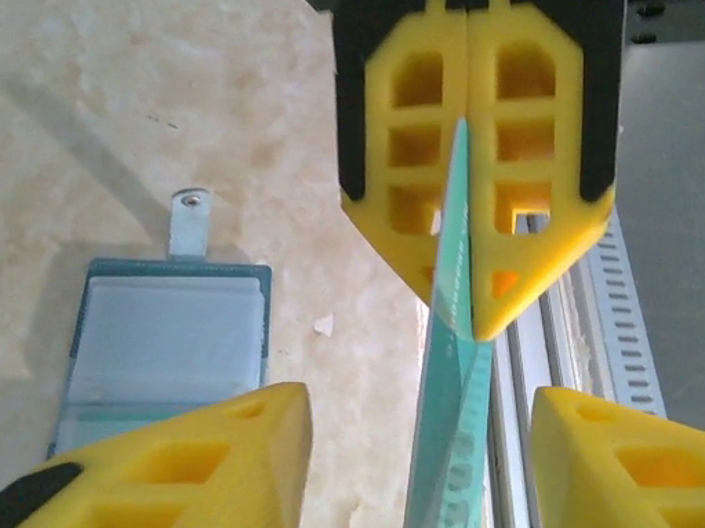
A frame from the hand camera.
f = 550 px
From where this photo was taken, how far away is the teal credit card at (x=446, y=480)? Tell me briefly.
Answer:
In this image, the depth of the teal credit card at (x=446, y=480) is roughly 3.4 inches.
